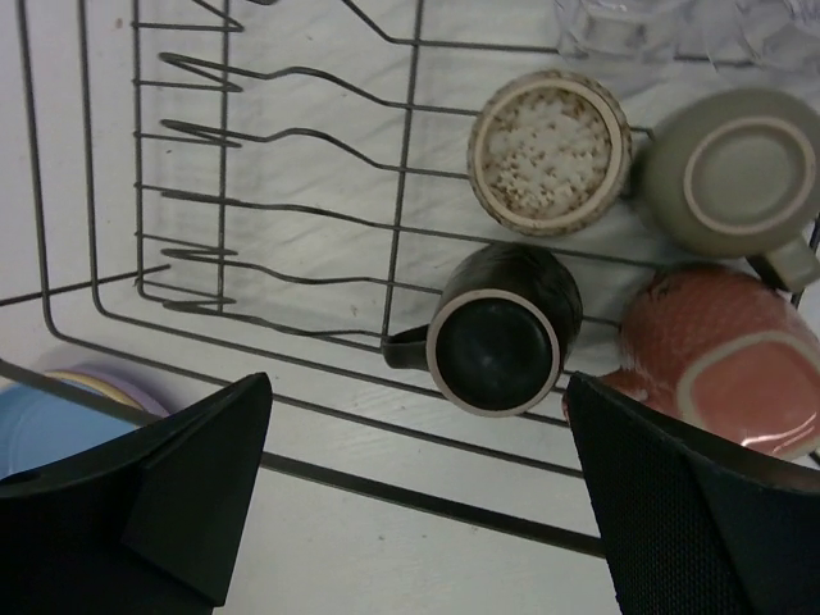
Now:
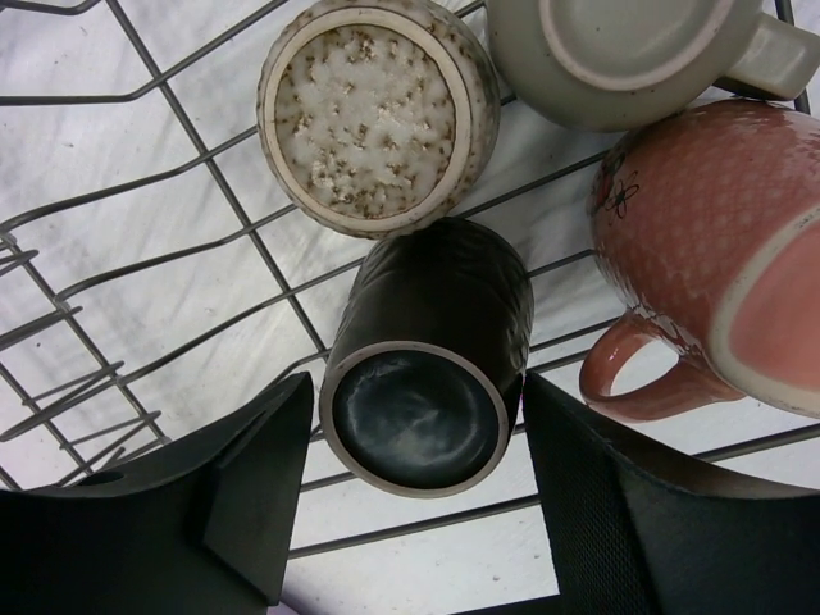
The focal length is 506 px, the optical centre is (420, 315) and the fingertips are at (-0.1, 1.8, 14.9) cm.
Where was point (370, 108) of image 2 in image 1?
[554, 146]
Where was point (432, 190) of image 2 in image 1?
[558, 216]
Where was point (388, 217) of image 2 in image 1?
[520, 215]
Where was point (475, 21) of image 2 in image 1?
[636, 138]
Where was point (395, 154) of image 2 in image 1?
[550, 181]
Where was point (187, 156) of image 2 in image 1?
[394, 97]
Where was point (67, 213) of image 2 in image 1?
[273, 80]
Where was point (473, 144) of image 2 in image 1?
[600, 205]
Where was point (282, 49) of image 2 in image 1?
[529, 81]
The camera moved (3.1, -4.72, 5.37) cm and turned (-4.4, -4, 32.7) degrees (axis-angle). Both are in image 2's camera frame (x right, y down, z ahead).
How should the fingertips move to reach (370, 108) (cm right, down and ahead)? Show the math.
Same point in image 1: (554, 146)
Lens distortion: small
With the camera's turn undone = (554, 146) rotated by (4.4, 4, -32.7) degrees = (466, 42)
Disparity in x = 466 - 370 = 96 px
Pixels from centre = 466 - 420 = 46 px
Depth = (focal length * move right - pixels from centre * move ahead) / disparity = (506 * 3.1 - 46 * 5.37) / 96 = (1568.6 - 247.02) / 96 = 1321.58 / 96 = 13.8 cm
Right of the camera = (x - centre x) * depth / focal length = (370 - 420) * 13.8 / 506 = -1.4 cm
Down from the camera = (y - centre y) * depth / focal length = (108 - 315) * 13.8 / 506 = -5.6 cm
From the fingertips = (right, down, depth) - fingertips = (-1.4, -5.6, 13.8) - (-0.1, 1.8, 14.9) = (-1.3, -7.4, -1.1) cm
Between the fingers? no
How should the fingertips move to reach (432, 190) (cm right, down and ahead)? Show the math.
Same point in image 1: (558, 216)
Lens distortion: small
With the camera's turn undone = (558, 216) rotated by (4.4, 4, -32.7) degrees = (508, 103)
Disparity in y = 103 - 190 = -87 px
Pixels from centre = 103 - 315 = -212 px
Depth = (focal length * move down - pixels from centre * move ahead) / disparity = (506 * (-4.72) - (-212) * 5.37) / (-87) = (-2388.32 - (-1138.44)) / (-87) = -1249.88 / (-87) = 14.4 cm
Right of the camera = (x - centre x) * depth / focal length = (432 - 420) * 14.4 / 506 = 0.3 cm
Down from the camera = (y - centre y) * depth / focal length = (190 - 315) * 14.4 / 506 = -3.6 cm
From the fingertips = (right, down, depth) - fingertips = (0.3, -3.6, 14.4) - (-0.1, 1.8, 14.9) = (0.4, -5.4, -0.5) cm
Between the fingers? no
